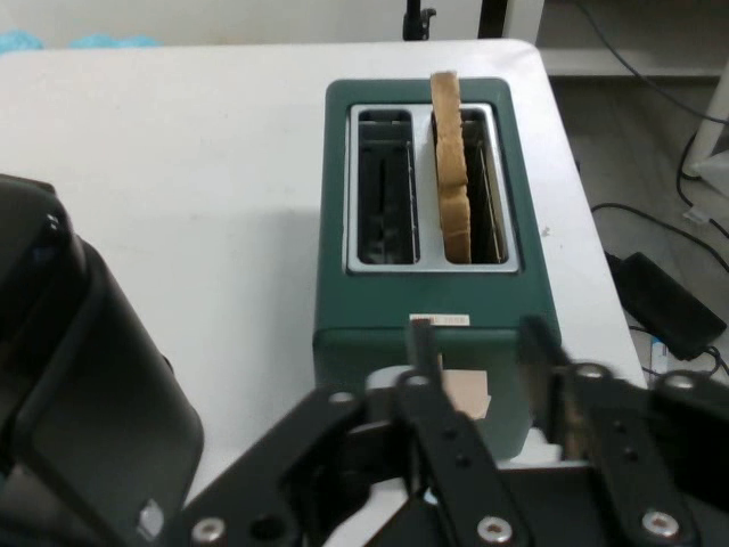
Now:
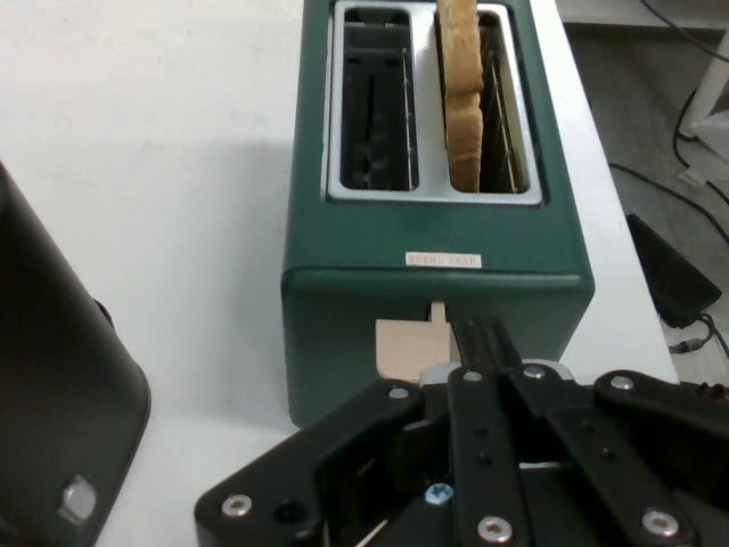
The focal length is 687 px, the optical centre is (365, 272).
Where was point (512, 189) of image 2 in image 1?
[496, 257]
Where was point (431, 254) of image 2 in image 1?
[429, 315]
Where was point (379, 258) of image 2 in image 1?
[389, 319]
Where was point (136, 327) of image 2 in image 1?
[188, 375]
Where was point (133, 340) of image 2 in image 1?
[187, 385]
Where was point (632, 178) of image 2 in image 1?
[639, 218]
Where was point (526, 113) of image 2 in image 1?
[507, 195]
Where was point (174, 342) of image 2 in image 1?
[221, 387]
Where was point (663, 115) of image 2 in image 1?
[666, 157]
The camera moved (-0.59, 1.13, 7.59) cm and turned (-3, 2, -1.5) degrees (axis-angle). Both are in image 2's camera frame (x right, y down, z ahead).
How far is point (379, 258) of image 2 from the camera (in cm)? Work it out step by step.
Match in image 1: (389, 319)
Lens distortion: small
Corrected for the turn = (389, 319) rotated by (3, -2, 1.5) degrees = (364, 283)
Shift in y = 283 - 258 = 25 px
Pixels from centre = 283 - 272 = 11 px
Depth = (focal length * move down - pixels from centre * move ahead) / shift = (687 * 1.13 - 11 * 7.59) / 25 = (776.31 - 83.49) / 25 = 692.82 / 25 = 27.7 cm
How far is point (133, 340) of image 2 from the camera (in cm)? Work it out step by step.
Match in image 1: (187, 385)
Lens distortion: small
Corrected for the turn = (187, 385) rotated by (3, -2, 1.5) degrees = (160, 344)
Shift in x = 160 - 133 = 27 px
Pixels from centre = 160 - 365 = -205 px
Depth = (focal length * move right - pixels from centre * move ahead) / shift = (687 * (-0.59) - (-205) * 7.59) / 27 = (-405.33 - (-1555.95)) / 27 = 1150.62 / 27 = 42.6 cm
